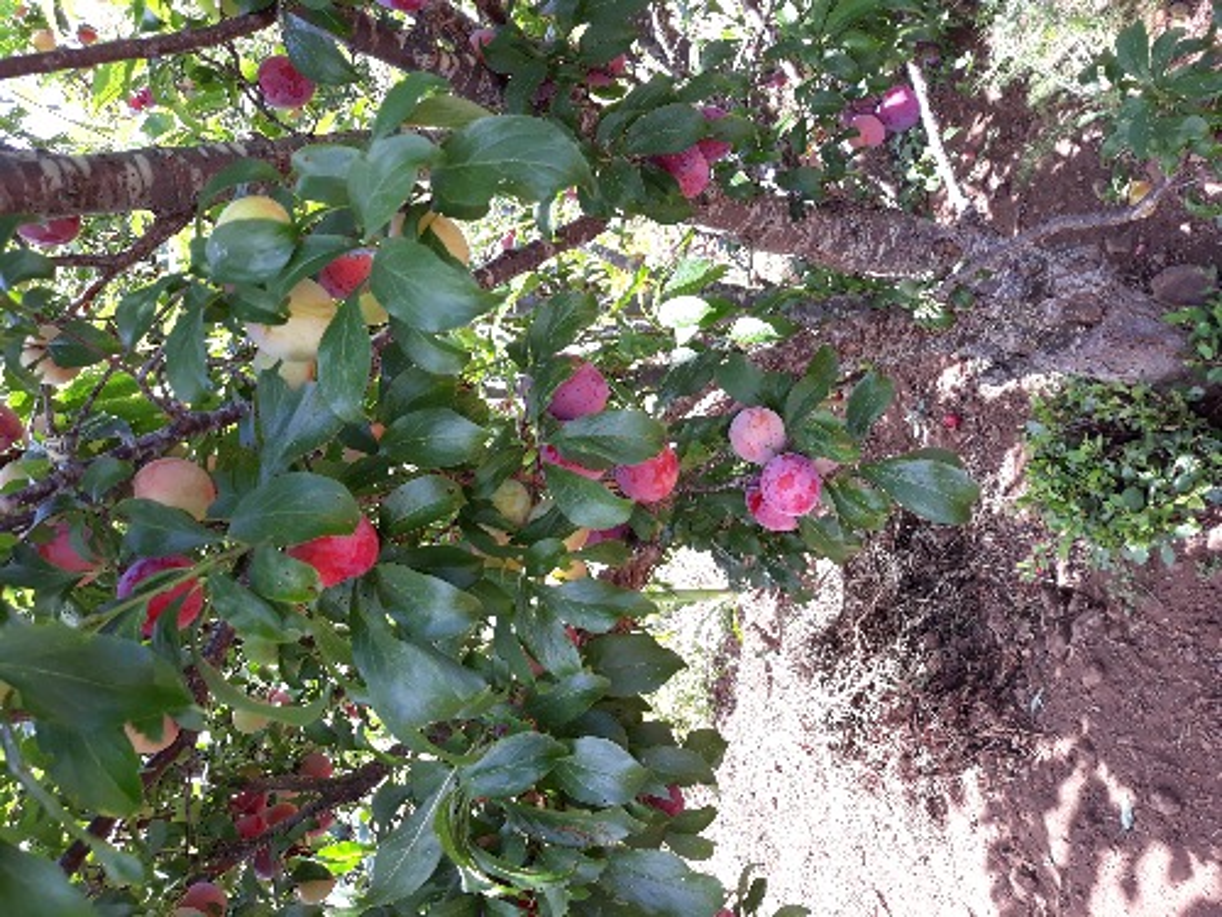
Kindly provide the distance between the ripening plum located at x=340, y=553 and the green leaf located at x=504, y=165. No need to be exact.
About 20 cm.

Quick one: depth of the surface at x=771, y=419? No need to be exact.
About 91 cm.

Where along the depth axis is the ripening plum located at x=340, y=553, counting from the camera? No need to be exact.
About 71 cm.

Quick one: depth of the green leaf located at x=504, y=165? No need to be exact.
About 65 cm.

